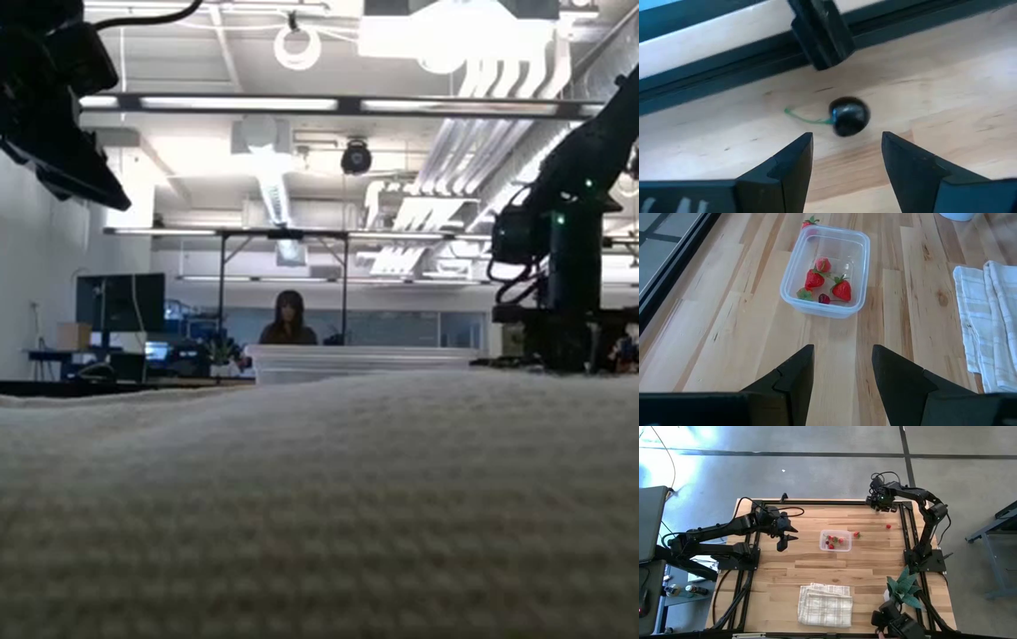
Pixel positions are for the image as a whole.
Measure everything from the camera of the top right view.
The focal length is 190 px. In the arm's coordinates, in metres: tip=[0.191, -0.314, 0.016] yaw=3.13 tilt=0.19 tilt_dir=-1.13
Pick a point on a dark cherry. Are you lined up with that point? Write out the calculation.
Dark cherry: at (848, 116)
Spot straight below the gripper: (850, 135)
Gap right in the image: about -0.001 m
Gap up in the image: about 0.012 m
Image right, in the arm's axes = (cos(yaw), sin(yaw)) = (cos(3.13), sin(3.13)) = (-1.000, 0.012)
Image up, in the arm's axes = (-sin(yaw), cos(yaw)) = (-0.012, -1.000)
Move = gap right * image right + gap up * image up = -0.001 * (-1.000, 0.012) + 0.012 * (-0.012, -1.000) = (0.001, -0.012) m
New position = tip + move = (0.191, -0.314) + (0.001, -0.012) = (0.192, -0.326) m
Length of the move = sqrt(0.001^2 + (-0.012)^2) = 0.012 m
Lined up (within 0.02 m)? 0.012 < 0.02, so yes
